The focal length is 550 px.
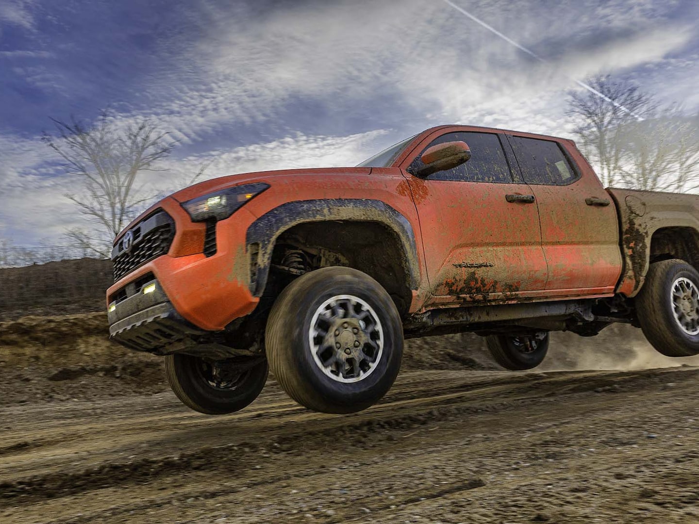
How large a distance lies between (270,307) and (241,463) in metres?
1.14

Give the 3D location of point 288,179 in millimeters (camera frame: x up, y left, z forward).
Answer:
(497, 371, 3331)

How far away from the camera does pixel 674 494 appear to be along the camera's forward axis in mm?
1672

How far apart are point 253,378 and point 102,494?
2502mm

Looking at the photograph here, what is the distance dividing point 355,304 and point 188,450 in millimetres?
1187

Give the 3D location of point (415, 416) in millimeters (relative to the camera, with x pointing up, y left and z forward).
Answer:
(-994, -427, 3568)

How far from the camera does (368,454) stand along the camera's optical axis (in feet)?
8.58

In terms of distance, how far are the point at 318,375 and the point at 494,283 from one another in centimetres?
163

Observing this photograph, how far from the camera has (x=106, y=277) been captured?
500 inches

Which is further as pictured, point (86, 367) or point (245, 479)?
point (86, 367)

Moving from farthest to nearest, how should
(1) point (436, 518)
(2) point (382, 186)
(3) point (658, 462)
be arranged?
(2) point (382, 186), (3) point (658, 462), (1) point (436, 518)

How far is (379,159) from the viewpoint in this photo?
4.31 meters

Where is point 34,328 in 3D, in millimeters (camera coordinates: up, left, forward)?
(-1084, 5154, 9011)

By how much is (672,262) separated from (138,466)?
190 inches

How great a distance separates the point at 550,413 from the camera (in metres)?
3.33

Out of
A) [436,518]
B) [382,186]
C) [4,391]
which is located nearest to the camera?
[436,518]

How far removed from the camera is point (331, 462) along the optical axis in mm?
2507

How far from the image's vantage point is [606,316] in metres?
5.22

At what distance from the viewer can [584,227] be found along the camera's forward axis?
4592mm

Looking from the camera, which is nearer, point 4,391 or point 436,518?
point 436,518

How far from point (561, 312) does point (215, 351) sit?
2.80 metres

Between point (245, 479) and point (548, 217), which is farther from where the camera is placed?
point (548, 217)

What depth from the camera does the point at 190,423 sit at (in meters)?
4.26
